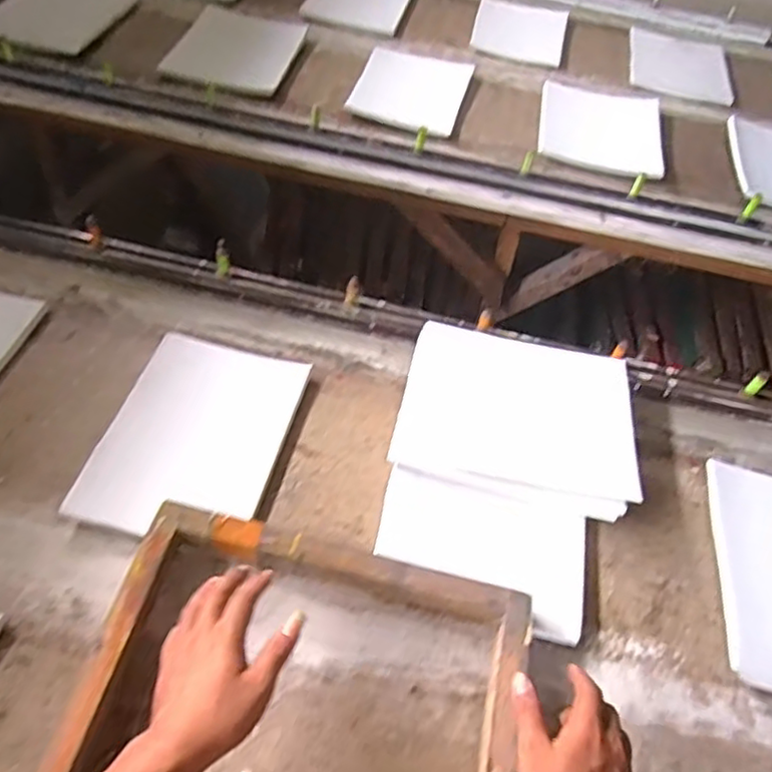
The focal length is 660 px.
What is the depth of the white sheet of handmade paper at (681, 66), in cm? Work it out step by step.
Opposite edges: (630, 58), (730, 79)
Real size ≈ 22.4 cm
Size in the image = sqrt((730 - 630)^2 + (79 - 58)^2) = 102 px
Depth = focal length * real size / size in the image = 660 * 22.4 / 102 = 144.9 cm
